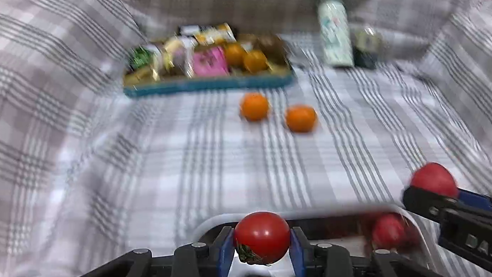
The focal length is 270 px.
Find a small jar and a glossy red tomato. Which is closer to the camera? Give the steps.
Small jar: pixel (366, 46), depth ≈ 51.3 cm
Glossy red tomato: pixel (262, 236), depth ≈ 13.2 cm
Comparison: 13.2 < 51.3
Closer to the camera: glossy red tomato
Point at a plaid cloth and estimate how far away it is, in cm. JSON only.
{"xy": [155, 171], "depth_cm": 30.2}
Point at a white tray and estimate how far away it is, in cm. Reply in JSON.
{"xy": [418, 235], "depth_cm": 26.0}
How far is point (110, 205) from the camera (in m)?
0.243
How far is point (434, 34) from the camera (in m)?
0.473
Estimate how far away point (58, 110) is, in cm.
31.4
